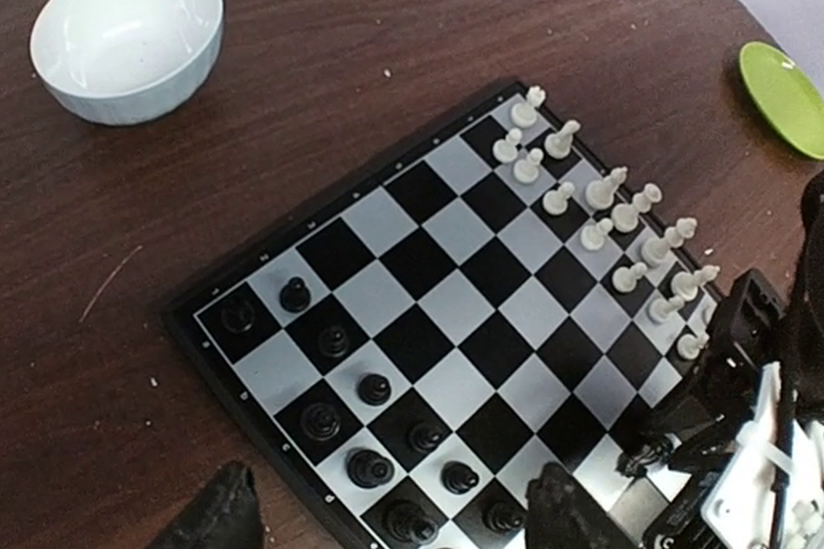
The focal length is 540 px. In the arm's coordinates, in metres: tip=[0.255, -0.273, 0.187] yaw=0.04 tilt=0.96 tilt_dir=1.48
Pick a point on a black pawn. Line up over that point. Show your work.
Black pawn: at (368, 468)
Going straight down, the gripper lands at: (329, 492)
Error right in the picture ~ 0.019 m
Error up in the picture ~ 0.013 m
Picture right, in the arm's axes = (cos(yaw), sin(yaw)) = (cos(0.04), sin(0.04)) = (0.999, 0.040)
Picture up, in the arm's axes = (-sin(yaw), cos(yaw)) = (-0.040, 0.999)
Move = error right * picture right + error up * picture up = 0.019 * (0.999, 0.040) + 0.013 * (-0.040, 0.999) = (0.018, 0.014) m
Target = tip + move = (0.255, -0.273) + (0.018, 0.014) = (0.273, -0.259) m
Length of the move = sqrt(0.018**2 + 0.014**2) = 0.023 m
Lined up to begin with (within 0.02 m)? 0.023 >= 0.02, so no
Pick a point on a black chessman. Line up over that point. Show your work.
Black chessman: at (408, 524)
Going straight down, the gripper lands at: (329, 492)
Error right in the picture ~ 0.037 m
Error up in the picture ~ -0.015 m
Picture right, in the arm's axes = (cos(yaw), sin(yaw)) = (cos(0.04), sin(0.04)) = (0.999, 0.040)
Picture up, in the arm's axes = (-sin(yaw), cos(yaw)) = (-0.040, 0.999)
Move = error right * picture right + error up * picture up = 0.037 * (0.999, 0.040) + (-0.015) * (-0.040, 0.999) = (0.038, -0.014) m
Target = tip + move = (0.255, -0.273) + (0.038, -0.014) = (0.293, -0.287) m
Length of the move = sqrt(0.038**2 + (-0.014)**2) = 0.040 m
Lined up to begin with (within 0.02 m)? 0.040 >= 0.02, so no
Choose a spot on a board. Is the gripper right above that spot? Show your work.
Board: at (468, 296)
Going straight down, the gripper lands at: (329, 492)
Error right in the picture ~ 0.070 m
Error up in the picture ~ 0.104 m
Picture right, in the arm's axes = (cos(yaw), sin(yaw)) = (cos(0.04), sin(0.04)) = (0.999, 0.040)
Picture up, in the arm's axes = (-sin(yaw), cos(yaw)) = (-0.040, 0.999)
Move = error right * picture right + error up * picture up = 0.070 * (0.999, 0.040) + 0.104 * (-0.040, 0.999) = (0.066, 0.107) m
Target = tip + move = (0.255, -0.273) + (0.066, 0.107) = (0.321, -0.166) m
Length of the move = sqrt(0.066**2 + 0.107**2) = 0.126 m
Lined up (within 0.02 m)? 0.126 >= 0.02, so no
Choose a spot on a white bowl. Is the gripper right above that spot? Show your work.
White bowl: at (127, 37)
Going straight down, the gripper lands at: (329, 492)
Error right in the picture ~ -0.156 m
Error up in the picture ~ 0.259 m
Picture right, in the arm's axes = (cos(yaw), sin(yaw)) = (cos(0.04), sin(0.04)) = (0.999, 0.040)
Picture up, in the arm's axes = (-sin(yaw), cos(yaw)) = (-0.040, 0.999)
Move = error right * picture right + error up * picture up = -0.156 * (0.999, 0.040) + 0.259 * (-0.040, 0.999) = (-0.166, 0.253) m
Target = tip + move = (0.255, -0.273) + (-0.166, 0.253) = (0.089, -0.020) m
Length of the move = sqrt((-0.166)**2 + 0.253**2) = 0.303 m
Lined up (within 0.02 m)? 0.303 >= 0.02, so no
